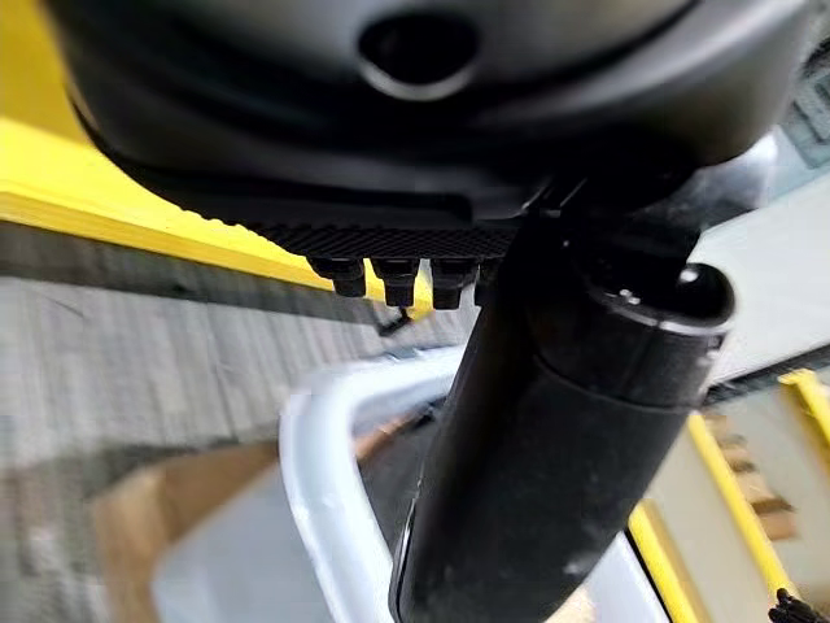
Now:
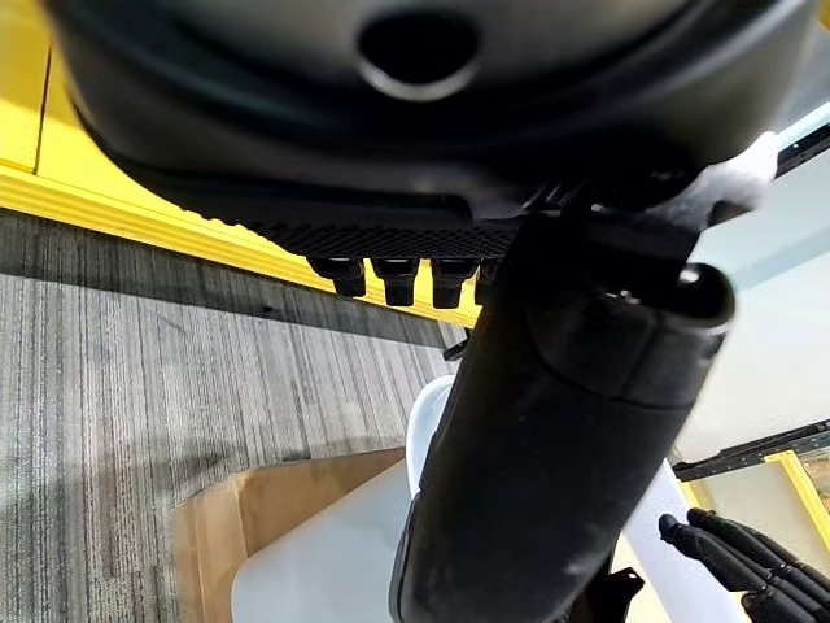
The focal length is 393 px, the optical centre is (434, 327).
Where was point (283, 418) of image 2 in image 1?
[205, 404]
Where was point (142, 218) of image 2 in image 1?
[22, 197]
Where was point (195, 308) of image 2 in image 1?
[94, 290]
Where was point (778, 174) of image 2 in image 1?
hidden
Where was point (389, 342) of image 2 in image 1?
[320, 320]
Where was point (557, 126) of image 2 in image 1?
on the gripper
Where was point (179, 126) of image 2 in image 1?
on the gripper
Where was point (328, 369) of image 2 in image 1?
[254, 350]
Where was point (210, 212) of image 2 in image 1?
on the gripper
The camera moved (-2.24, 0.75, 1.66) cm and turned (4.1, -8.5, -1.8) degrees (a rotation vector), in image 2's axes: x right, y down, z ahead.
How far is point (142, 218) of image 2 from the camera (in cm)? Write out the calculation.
Same point in image 1: (22, 197)
Lens distortion: too large to triangulate
Estimated depth ~ 41.4 cm
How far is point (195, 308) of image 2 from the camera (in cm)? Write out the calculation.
Same point in image 1: (94, 290)
Lens distortion: small
Corrected for the turn = (94, 290) rotated by (-4.1, 8.5, 1.8) degrees = (187, 312)
Parallax in x = 187 - 195 = -8 px, too small to triangulate
Estimated depth ~ 60.0 cm
